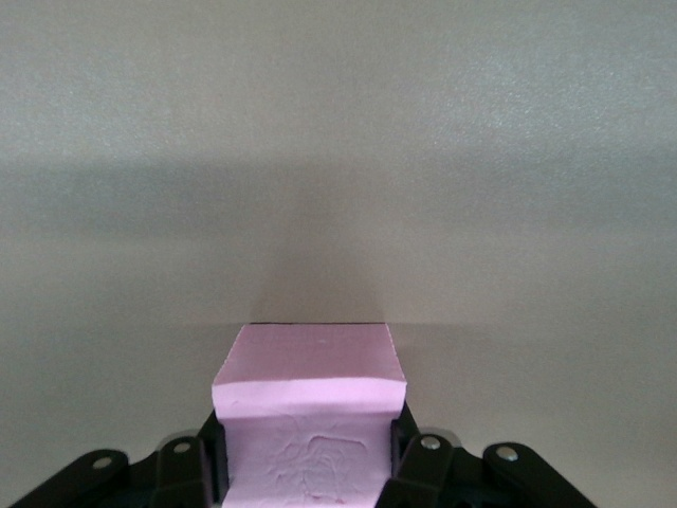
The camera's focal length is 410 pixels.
How far into the scene is the point at (x=383, y=471), counting from the camera?
A: 42 mm B: 130 mm C: 74 mm
-> B
Quick one: depth of the point at (x=149, y=194)?
A: 88 mm B: 331 mm C: 46 mm D: 171 mm
-> D
Is the gap between the camera and the point at (x=335, y=144) smaller than 300 mm?
A: No B: Yes
-> B
